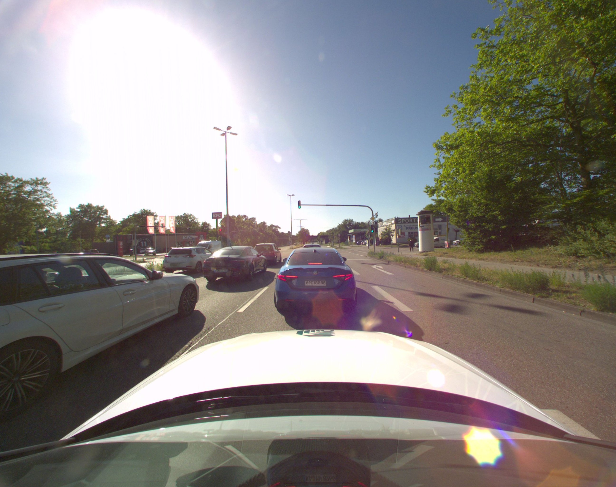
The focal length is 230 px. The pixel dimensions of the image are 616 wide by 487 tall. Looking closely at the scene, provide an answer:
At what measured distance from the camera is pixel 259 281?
30.2 ft

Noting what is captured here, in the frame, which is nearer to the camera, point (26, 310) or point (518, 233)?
point (26, 310)

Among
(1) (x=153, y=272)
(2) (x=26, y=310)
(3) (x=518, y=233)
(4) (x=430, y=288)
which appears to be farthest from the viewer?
(3) (x=518, y=233)

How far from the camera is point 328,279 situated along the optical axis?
15.3ft

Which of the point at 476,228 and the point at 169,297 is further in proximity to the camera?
the point at 476,228

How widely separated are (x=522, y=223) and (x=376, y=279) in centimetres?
959

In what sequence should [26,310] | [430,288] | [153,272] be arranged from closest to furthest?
[26,310]
[153,272]
[430,288]

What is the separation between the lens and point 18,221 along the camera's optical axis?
19.8m

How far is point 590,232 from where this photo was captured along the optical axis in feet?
31.0

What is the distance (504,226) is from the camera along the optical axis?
12.9 metres

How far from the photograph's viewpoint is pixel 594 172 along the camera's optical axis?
35.9 ft

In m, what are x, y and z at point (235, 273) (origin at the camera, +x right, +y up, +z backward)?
(-2.92, -1.17, -8.74)

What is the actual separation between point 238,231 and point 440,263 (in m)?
66.5

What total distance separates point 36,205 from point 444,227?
65.9m

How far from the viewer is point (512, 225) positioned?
14136 millimetres

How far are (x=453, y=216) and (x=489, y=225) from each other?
8.37 feet

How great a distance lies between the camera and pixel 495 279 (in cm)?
763

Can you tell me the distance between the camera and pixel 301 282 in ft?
15.5

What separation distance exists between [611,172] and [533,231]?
3442 mm

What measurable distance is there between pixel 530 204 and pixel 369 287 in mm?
12637

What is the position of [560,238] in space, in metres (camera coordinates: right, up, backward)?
(11.12, 0.17, -10.35)

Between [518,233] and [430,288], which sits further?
[518,233]

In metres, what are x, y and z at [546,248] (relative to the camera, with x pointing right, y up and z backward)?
(11.58, -0.29, -11.42)
